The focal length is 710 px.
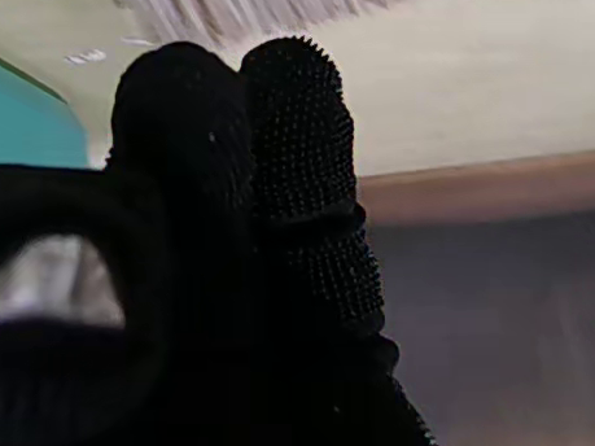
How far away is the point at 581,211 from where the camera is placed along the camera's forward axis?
0.507m

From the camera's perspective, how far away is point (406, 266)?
0.493 m

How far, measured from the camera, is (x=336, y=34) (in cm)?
26.0

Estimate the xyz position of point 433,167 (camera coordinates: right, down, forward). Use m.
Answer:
(0.079, -0.036, 0.460)

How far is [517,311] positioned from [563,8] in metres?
0.258

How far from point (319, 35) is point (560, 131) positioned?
206 millimetres

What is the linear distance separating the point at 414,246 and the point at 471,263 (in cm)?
3.6

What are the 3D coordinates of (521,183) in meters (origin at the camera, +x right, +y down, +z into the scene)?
(0.139, -0.028, 0.497)

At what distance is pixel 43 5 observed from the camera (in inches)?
8.02

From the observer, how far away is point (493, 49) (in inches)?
11.74

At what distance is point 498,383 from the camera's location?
1.581 ft

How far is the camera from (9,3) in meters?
0.198

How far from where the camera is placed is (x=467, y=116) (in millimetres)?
375

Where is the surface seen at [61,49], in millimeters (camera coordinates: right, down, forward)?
(-81, -60, 232)

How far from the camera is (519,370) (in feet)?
1.589

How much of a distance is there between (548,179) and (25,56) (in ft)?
1.205

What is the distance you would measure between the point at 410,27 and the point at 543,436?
30.4 cm
